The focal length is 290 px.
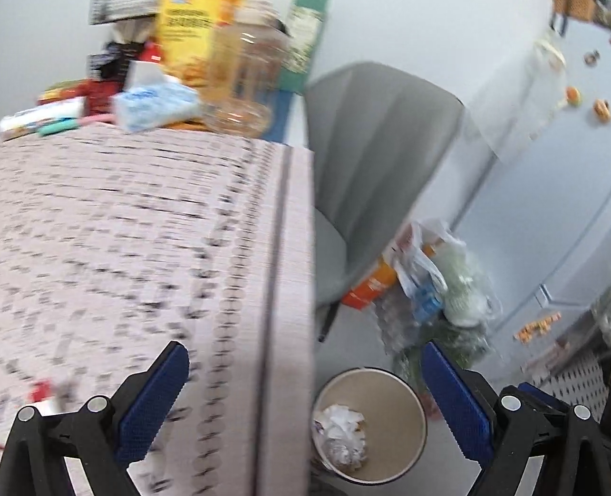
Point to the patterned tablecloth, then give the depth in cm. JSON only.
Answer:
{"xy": [90, 252], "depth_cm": 21.2}

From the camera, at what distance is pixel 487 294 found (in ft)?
2.65

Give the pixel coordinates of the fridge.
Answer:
[589,171]

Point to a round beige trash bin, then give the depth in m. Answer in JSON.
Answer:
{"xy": [418, 421], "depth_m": 0.492}

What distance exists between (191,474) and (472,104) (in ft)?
3.59

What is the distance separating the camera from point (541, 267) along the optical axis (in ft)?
2.17

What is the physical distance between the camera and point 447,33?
635 millimetres

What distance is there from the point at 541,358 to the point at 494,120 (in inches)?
47.04

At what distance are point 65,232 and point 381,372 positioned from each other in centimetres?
57.9

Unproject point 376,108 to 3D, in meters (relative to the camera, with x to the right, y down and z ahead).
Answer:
(0.185, -0.366, 0.685)

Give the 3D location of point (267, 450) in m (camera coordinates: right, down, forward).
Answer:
(-0.023, 0.123, 0.146)

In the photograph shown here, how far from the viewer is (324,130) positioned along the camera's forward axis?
0.78 m

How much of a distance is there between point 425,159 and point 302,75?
0.44 meters

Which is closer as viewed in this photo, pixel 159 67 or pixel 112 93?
pixel 159 67

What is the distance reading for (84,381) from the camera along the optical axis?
13.8cm

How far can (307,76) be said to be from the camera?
761 mm

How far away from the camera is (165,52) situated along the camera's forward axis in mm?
458

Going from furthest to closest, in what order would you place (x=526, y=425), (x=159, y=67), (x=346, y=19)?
(x=346, y=19), (x=159, y=67), (x=526, y=425)

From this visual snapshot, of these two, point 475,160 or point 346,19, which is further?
point 475,160

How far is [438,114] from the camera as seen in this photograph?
0.53m
